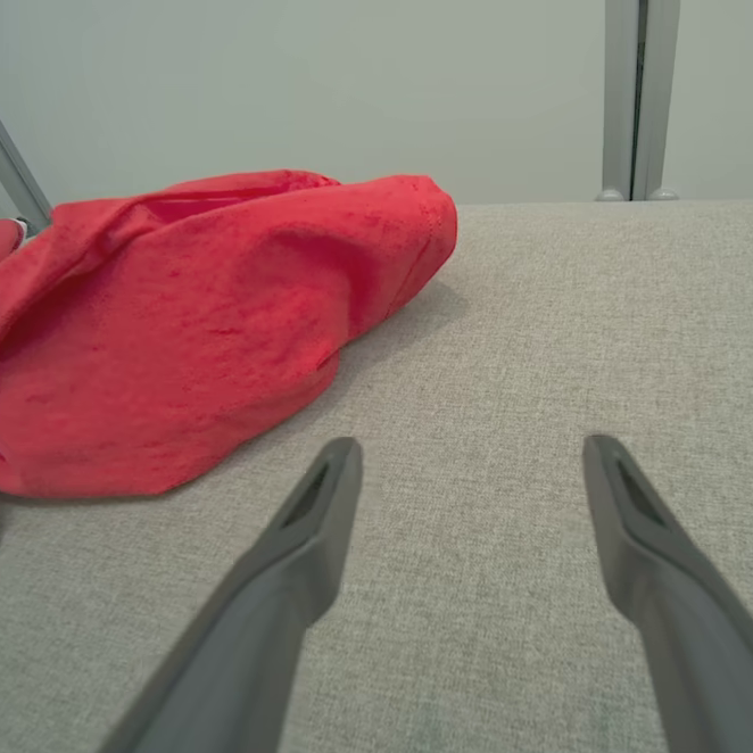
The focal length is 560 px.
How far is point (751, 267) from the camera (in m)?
0.292
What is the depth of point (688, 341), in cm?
24.9
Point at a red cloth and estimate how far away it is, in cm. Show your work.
Location: (150, 333)
Edges: (63, 205), (115, 493)
Span in pixels = √((115 - 63)² + (493 - 205)²) = 293 px
Actual span ≈ 11.1 cm
Depth = focal length · actual span / span in pixels = 560 · 11.1 / 293 = 21.2 cm
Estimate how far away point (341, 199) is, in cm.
23.2
